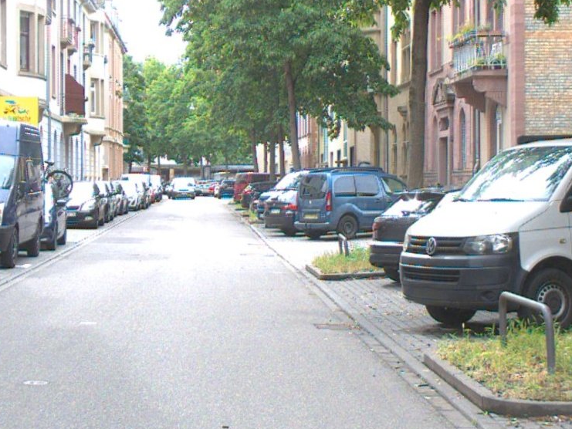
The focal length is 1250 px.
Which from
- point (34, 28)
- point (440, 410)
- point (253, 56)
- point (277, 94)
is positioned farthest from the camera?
point (277, 94)

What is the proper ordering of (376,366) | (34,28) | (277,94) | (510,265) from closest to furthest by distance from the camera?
(376,366) < (510,265) < (34,28) < (277,94)

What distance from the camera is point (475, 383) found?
9104 mm

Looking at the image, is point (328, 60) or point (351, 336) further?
point (328, 60)

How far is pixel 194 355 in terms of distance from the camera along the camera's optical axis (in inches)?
443

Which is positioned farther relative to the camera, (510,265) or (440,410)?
(510,265)

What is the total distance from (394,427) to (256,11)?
39354 millimetres

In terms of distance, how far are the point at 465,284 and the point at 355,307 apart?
3.67 metres

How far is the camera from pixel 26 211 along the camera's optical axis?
904 inches

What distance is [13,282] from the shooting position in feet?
61.3

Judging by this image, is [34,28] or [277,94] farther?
[277,94]

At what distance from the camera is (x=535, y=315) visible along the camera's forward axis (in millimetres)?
11415

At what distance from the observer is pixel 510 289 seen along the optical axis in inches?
482

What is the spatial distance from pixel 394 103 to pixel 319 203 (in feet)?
69.4

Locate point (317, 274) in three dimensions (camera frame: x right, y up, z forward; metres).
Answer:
(0.53, -0.97, 21.23)

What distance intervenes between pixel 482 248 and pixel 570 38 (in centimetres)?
2283

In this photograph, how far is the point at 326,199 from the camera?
33.7 m

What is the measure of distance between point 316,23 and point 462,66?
33.7 ft

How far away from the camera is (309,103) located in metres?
56.7

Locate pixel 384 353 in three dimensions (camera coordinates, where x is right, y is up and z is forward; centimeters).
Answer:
(91, -124, 1171)

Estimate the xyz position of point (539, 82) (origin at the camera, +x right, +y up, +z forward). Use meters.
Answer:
(6.84, 3.43, 33.98)

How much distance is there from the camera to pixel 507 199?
12.8 m

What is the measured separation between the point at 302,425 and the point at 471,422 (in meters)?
1.11
